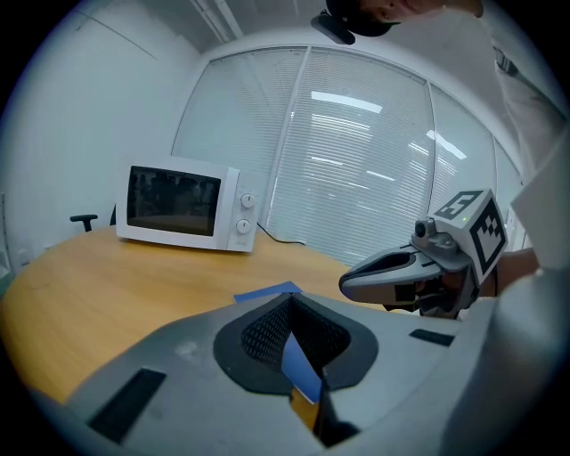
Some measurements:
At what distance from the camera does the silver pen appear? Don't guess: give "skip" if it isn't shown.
skip
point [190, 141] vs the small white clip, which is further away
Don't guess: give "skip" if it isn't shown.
skip
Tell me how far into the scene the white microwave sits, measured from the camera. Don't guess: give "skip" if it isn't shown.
30.5 centimeters
